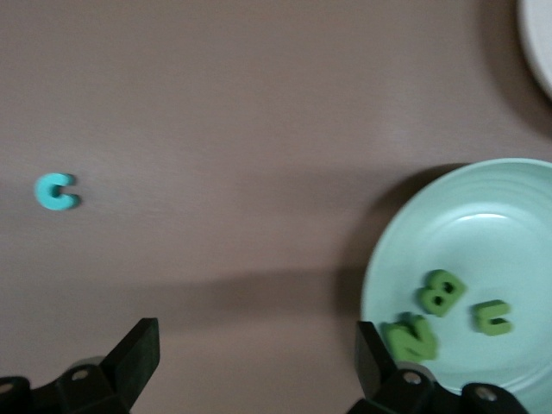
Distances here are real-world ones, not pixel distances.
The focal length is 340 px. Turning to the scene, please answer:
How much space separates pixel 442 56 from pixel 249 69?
0.451 feet

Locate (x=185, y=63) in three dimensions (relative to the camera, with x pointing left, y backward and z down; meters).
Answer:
(0.064, -0.227, -0.101)

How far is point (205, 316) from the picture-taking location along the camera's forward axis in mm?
243

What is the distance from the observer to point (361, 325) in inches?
5.62

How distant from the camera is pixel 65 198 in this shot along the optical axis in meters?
0.22

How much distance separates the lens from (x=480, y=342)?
25.1cm

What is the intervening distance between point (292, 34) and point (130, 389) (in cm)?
22.5

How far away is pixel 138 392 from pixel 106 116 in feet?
0.59

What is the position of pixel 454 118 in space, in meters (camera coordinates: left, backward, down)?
(-0.128, -0.240, -0.067)

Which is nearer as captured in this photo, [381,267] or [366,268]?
[381,267]

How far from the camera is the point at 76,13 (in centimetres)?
22.0

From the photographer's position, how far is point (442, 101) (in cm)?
23.9

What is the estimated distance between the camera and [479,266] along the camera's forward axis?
24.6 centimetres

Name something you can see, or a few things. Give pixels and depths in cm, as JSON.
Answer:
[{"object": "green plate", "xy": [483, 216], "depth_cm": 24.1}]

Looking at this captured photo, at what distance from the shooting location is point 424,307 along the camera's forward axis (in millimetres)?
245

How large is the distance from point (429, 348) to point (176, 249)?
0.636 feet
